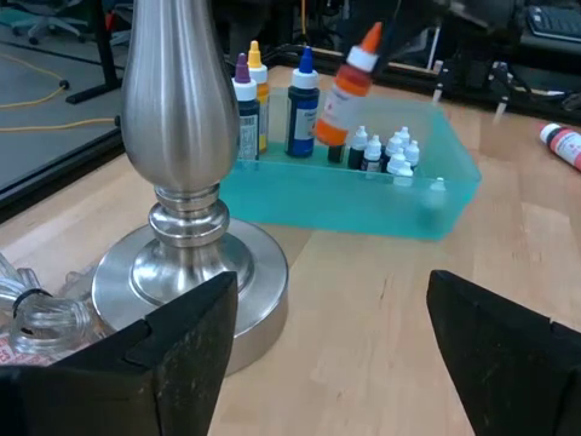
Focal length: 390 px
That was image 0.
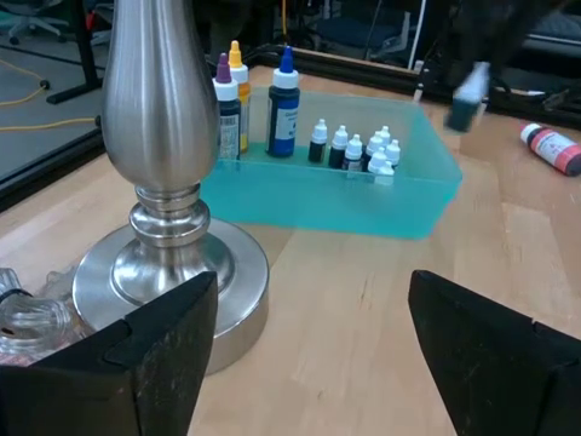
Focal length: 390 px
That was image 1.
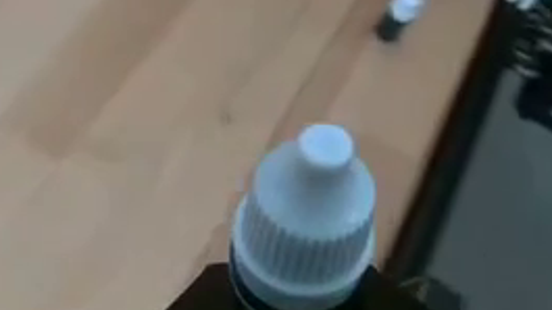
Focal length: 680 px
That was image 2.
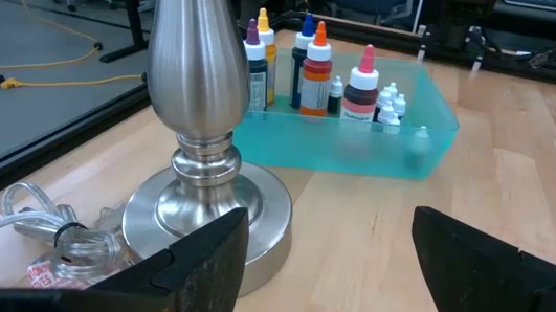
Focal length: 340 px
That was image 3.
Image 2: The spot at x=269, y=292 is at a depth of 89 mm.
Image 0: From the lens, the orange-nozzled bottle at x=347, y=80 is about 258 mm away.
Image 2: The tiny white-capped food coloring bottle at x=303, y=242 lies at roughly 83 mm from the camera.
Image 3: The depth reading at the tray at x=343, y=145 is 333 mm.
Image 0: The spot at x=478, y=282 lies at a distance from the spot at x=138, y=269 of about 262 mm.
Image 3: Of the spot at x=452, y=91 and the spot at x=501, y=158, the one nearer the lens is the spot at x=501, y=158.
